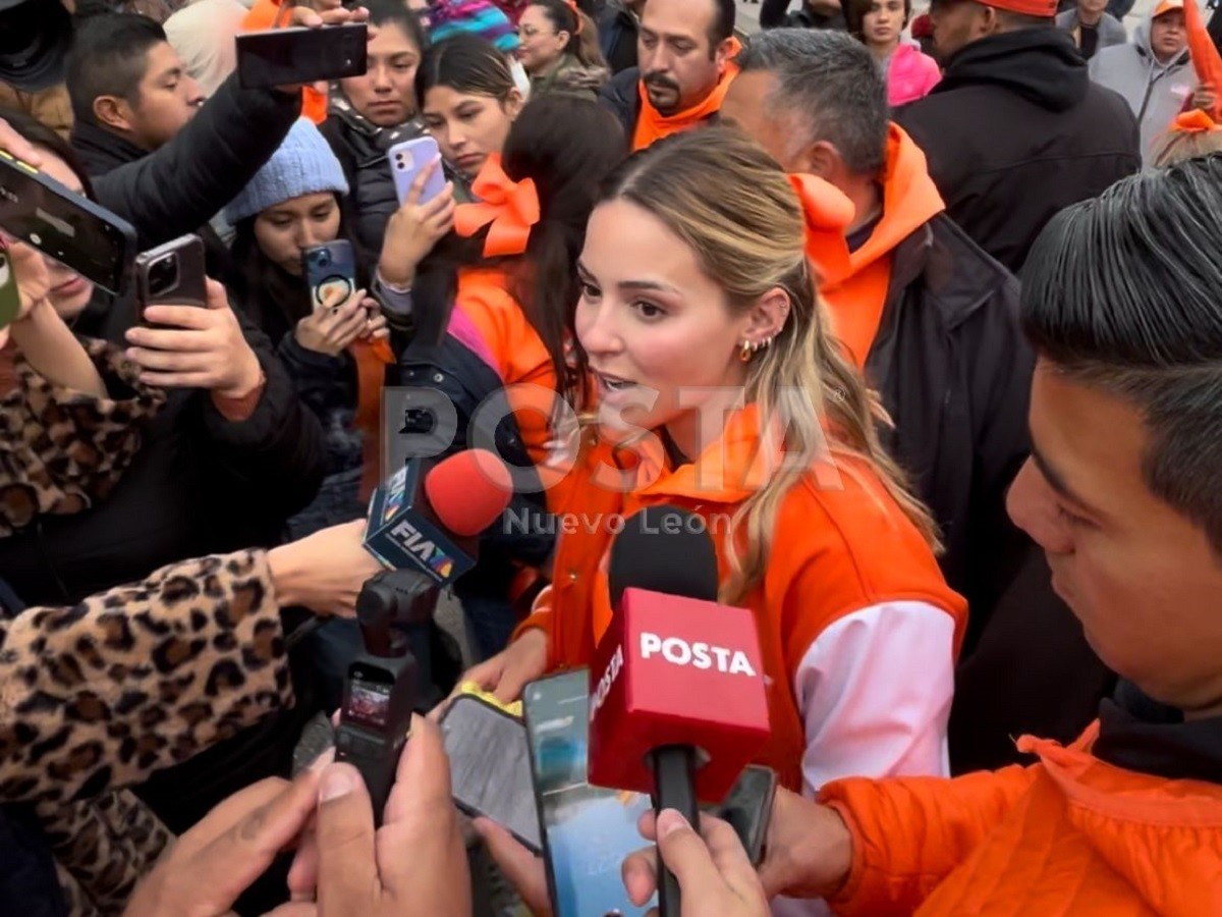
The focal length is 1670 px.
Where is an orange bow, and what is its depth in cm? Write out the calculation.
Position in the image: (825, 225)
Edge pixels: (813, 175), (836, 281)
Size in pixels = √((836 - 813)² + (281 - 175)²) = 108 px
Real size ≈ 14.0 cm
Depth = focal length × real size / size in pixels = 1670 × 14.0 / 108 = 216.5 cm
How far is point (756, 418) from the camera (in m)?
1.93
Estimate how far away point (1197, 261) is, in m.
1.24
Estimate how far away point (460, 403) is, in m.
2.45
